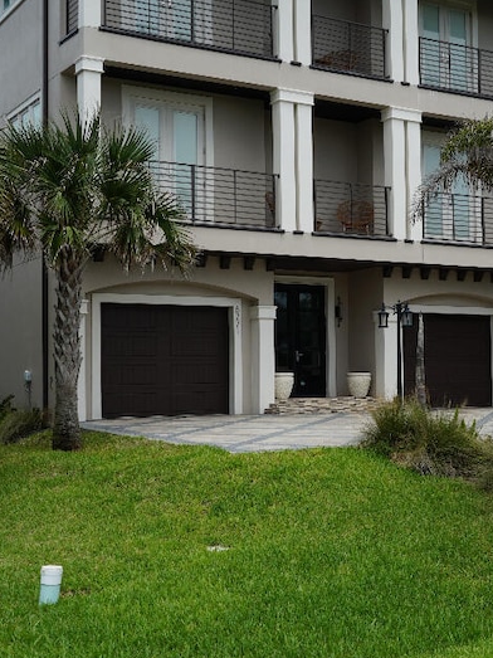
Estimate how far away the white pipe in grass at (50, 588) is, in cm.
754.3
